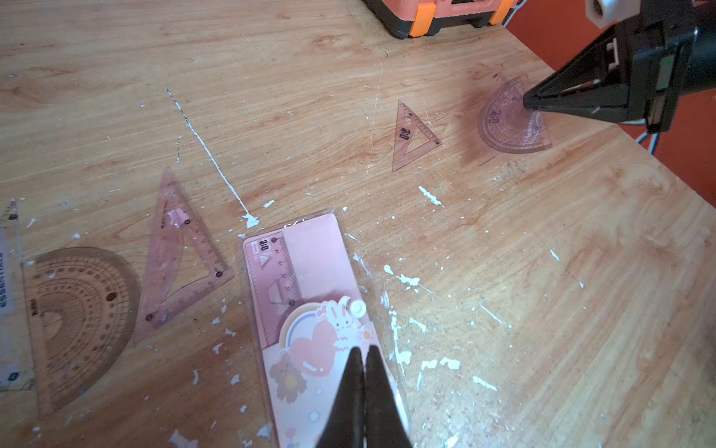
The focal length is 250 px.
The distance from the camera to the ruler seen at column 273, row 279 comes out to 8 inches.
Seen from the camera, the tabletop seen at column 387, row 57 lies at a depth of 14 inches.
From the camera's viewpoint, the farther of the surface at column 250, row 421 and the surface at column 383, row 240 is the surface at column 383, row 240.
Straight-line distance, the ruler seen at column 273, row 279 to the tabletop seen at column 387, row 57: 13 inches.
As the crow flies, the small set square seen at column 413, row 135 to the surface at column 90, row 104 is 13 inches.
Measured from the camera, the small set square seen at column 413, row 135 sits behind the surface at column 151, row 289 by 5 inches.
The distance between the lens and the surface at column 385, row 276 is 8 inches.
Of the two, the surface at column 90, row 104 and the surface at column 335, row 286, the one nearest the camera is the surface at column 335, row 286.
